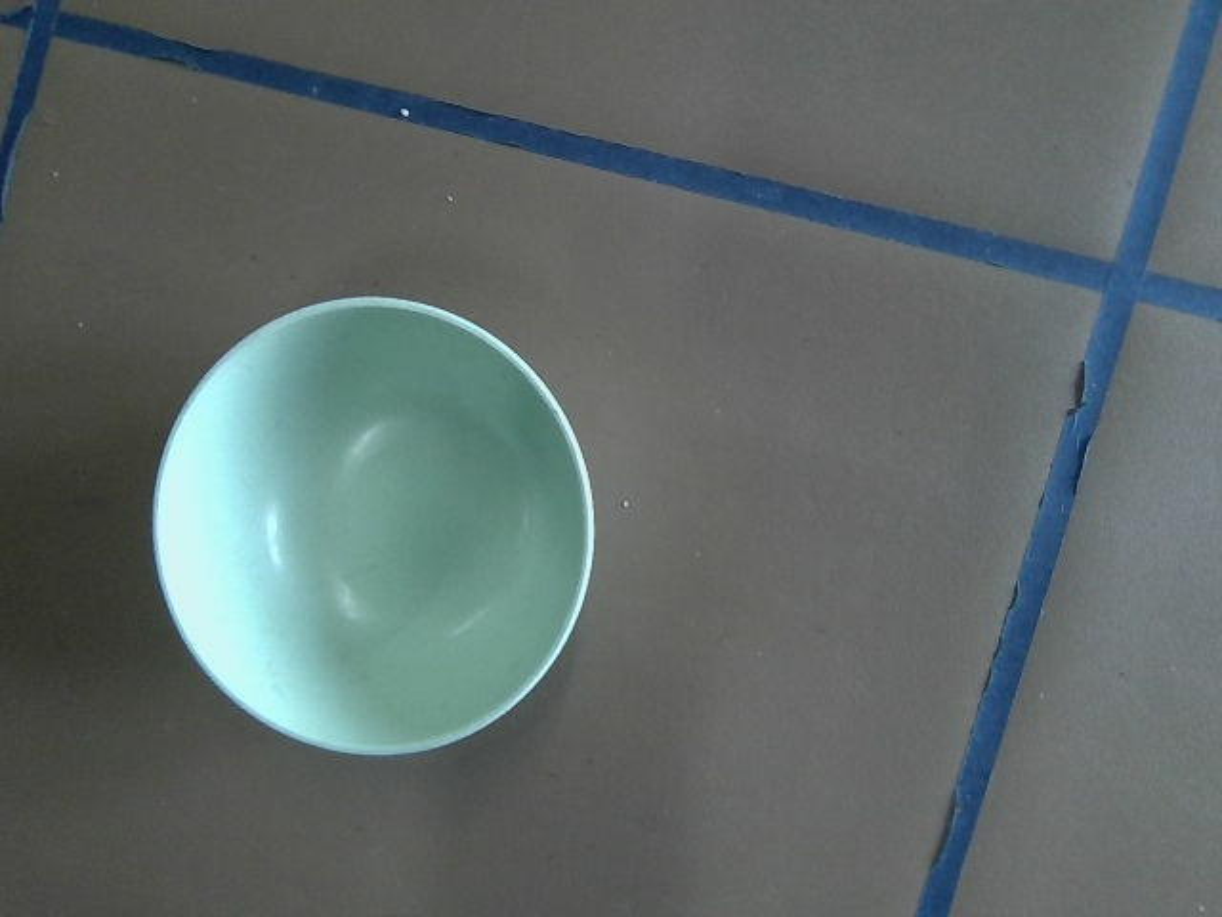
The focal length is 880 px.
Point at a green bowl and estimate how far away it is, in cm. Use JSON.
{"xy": [375, 507], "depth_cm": 30.2}
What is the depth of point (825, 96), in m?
0.29
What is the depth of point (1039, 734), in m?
0.29
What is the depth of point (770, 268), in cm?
29.8
